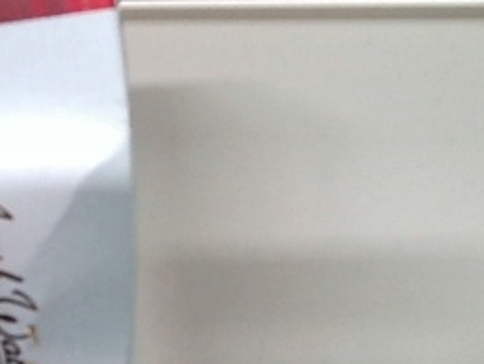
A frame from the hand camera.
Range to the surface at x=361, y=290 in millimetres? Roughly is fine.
Approximately 310 mm

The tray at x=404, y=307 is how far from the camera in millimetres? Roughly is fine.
Approximately 312 mm

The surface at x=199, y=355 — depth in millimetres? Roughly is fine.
Approximately 310 mm

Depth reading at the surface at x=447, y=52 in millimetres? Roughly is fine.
Approximately 293 mm

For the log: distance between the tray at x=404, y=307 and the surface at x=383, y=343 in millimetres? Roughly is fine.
Approximately 18 mm

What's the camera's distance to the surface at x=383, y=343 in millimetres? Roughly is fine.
Approximately 315 mm

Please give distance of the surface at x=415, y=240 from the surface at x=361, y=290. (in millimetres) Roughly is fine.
Approximately 30 mm

